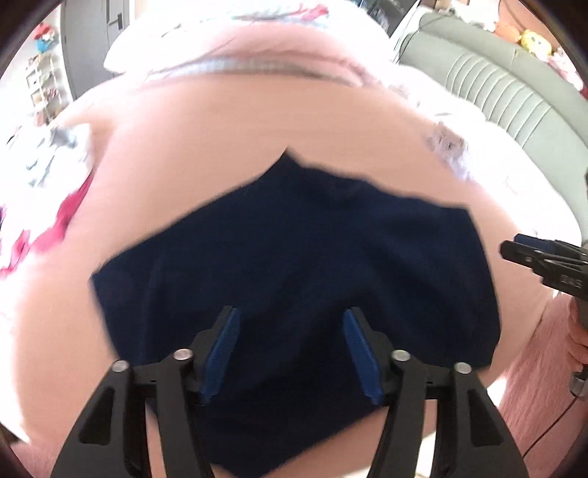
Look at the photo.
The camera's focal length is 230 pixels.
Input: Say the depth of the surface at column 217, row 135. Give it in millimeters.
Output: ~300 millimeters
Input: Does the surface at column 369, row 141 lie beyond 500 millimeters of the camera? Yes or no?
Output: no
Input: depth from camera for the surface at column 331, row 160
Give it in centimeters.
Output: ~28.8 centimeters
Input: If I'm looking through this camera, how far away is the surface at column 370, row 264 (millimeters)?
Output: ~180 millimeters
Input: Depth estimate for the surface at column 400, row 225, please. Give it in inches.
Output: ~8.3 inches
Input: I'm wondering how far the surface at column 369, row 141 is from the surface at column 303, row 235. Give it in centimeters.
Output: ~25.4 centimeters
